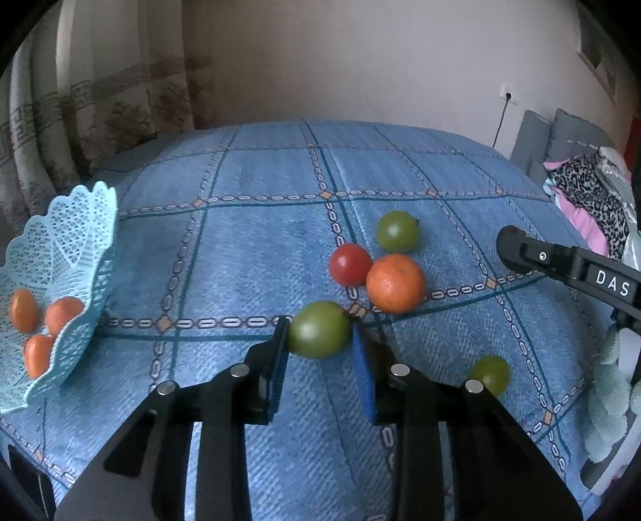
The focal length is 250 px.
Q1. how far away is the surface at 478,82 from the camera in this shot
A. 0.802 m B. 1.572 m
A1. A

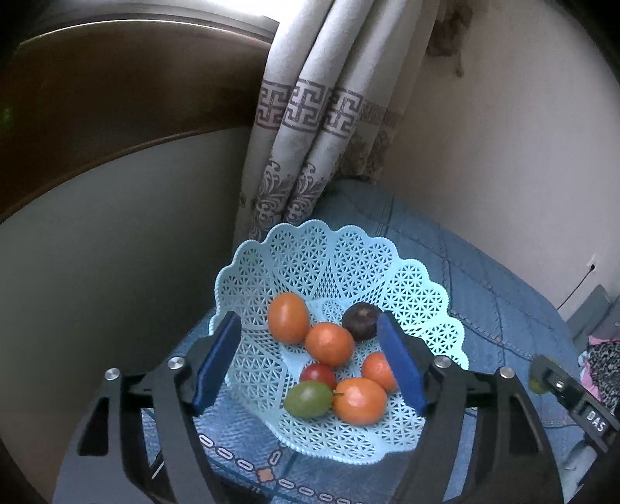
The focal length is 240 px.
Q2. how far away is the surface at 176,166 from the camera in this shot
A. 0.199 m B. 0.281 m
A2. A

